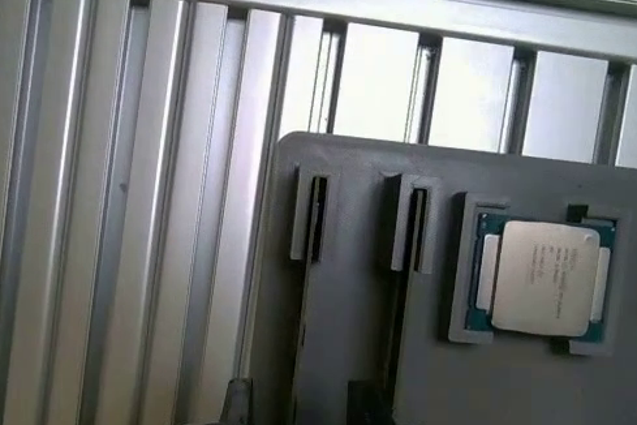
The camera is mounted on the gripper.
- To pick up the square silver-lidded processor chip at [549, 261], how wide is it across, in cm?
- 3.8 cm.
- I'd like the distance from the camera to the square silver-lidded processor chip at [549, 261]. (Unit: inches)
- 7.6 in.
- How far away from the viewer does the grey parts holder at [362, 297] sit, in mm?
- 206 mm.
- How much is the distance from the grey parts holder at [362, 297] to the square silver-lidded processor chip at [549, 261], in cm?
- 7.1 cm.
